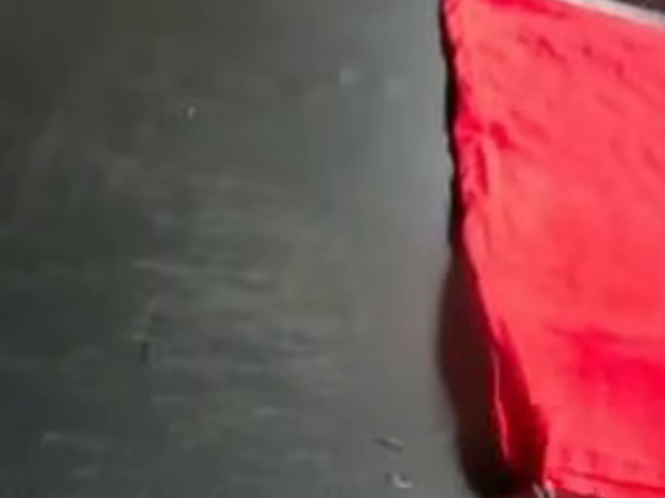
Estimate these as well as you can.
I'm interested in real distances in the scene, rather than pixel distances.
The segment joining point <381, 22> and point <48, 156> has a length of nine inches.
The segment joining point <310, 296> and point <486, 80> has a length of eight inches.
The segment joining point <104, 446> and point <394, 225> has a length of five inches.
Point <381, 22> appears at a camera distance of nineteen inches.
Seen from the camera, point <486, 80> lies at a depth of seventeen inches.
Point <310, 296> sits eleven inches from the camera.
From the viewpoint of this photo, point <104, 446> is nine inches away.
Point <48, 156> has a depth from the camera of thirteen inches.
